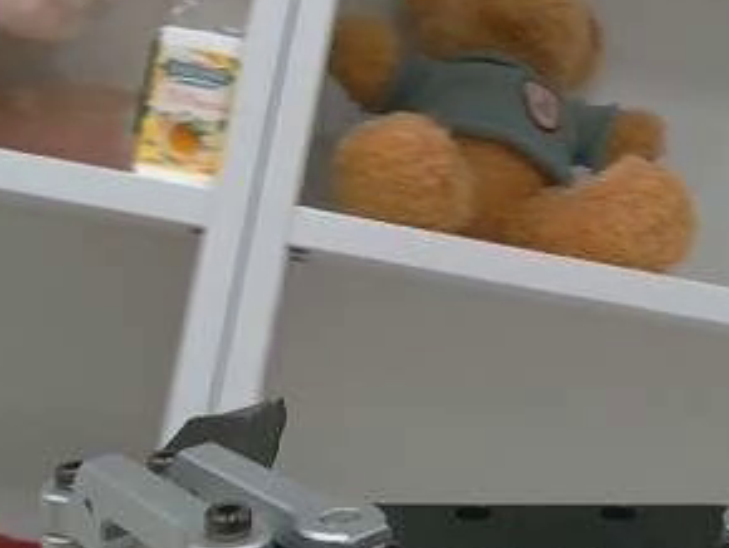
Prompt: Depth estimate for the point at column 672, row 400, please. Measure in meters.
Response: 0.719

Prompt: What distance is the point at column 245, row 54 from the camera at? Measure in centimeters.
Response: 46.7

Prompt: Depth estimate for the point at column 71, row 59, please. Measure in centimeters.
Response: 69.2

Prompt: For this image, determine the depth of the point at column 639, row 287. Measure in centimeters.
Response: 47.5

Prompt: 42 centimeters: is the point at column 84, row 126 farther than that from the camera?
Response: Yes.

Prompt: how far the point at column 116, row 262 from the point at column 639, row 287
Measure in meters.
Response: 0.375

